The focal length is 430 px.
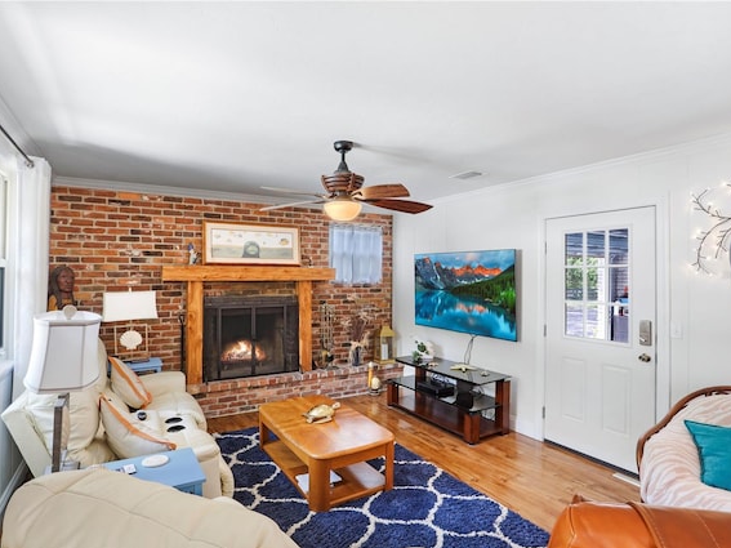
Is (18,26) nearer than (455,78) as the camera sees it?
Yes

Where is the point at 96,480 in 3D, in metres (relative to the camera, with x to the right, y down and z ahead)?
(-0.70, 0.54, 1.11)

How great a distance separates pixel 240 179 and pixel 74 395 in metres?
2.32

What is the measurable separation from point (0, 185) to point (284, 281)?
2.68 meters

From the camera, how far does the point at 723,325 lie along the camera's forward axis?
2.74m

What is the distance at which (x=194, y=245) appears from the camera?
4472mm

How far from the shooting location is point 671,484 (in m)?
2.03

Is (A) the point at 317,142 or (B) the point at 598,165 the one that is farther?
(B) the point at 598,165

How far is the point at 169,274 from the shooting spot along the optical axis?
13.6 feet

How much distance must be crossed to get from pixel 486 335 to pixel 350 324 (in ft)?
5.92

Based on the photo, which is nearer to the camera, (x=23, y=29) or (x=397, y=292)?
(x=23, y=29)

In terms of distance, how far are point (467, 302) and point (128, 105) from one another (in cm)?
342

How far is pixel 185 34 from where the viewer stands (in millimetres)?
1568

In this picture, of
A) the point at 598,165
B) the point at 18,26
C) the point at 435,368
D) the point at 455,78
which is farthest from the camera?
the point at 435,368

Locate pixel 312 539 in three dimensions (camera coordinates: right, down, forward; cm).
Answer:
(-29, 143, 232)

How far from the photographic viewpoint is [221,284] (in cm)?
457

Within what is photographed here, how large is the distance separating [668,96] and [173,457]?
2.99 meters

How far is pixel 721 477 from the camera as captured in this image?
6.66 ft

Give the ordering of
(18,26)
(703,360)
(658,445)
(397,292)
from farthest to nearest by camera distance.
(397,292)
(703,360)
(658,445)
(18,26)

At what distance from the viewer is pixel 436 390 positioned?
421cm

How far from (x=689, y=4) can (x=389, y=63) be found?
102 centimetres

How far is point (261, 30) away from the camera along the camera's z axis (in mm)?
1555

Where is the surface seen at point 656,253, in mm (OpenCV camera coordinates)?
(2033, -144, 3073)
